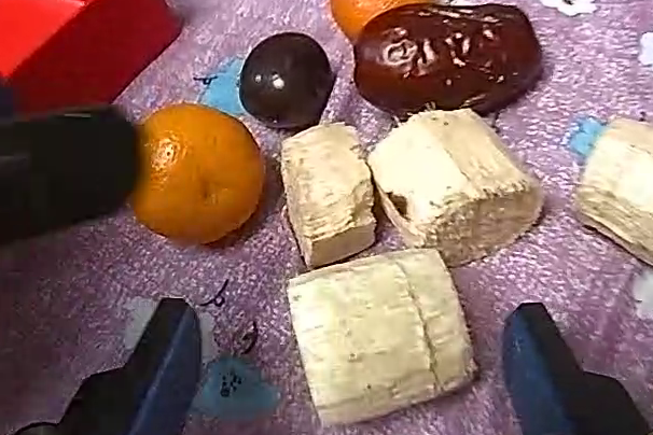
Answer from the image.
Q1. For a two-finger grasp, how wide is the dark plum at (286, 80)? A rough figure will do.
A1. 1 inch

